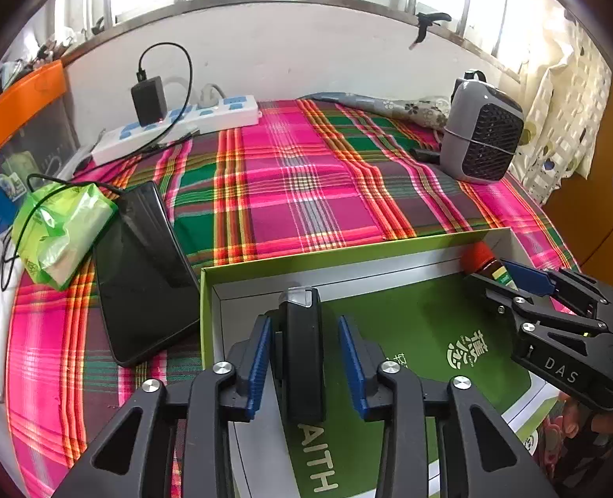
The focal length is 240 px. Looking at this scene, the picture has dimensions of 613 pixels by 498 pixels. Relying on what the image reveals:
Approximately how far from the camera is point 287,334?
0.104m

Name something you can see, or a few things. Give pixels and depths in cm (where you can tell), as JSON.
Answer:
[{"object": "clear cap", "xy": [300, 297]}, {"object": "green printed floor", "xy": [402, 325], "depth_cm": 13.4}]

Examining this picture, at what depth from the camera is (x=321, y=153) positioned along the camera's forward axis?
0.249 meters

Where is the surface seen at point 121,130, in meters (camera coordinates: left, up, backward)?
(0.272, 0.179, -0.248)

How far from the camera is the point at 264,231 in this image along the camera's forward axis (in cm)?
17.3

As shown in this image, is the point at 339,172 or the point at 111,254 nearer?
the point at 111,254

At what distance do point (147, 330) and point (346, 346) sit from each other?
111 millimetres

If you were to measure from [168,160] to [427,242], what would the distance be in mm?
269

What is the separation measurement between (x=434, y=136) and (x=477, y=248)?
0.270 metres

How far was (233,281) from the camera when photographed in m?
0.123

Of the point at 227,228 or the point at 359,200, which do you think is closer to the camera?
the point at 227,228

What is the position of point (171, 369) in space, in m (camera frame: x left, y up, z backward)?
(0.076, -0.067, -0.109)

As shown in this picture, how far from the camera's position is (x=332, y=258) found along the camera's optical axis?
12.8cm

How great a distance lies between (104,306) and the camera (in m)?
0.116

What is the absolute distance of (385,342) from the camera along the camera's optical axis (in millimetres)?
127

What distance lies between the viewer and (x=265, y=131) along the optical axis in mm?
276

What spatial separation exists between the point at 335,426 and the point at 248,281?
0.295 ft

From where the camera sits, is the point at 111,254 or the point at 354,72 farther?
the point at 354,72
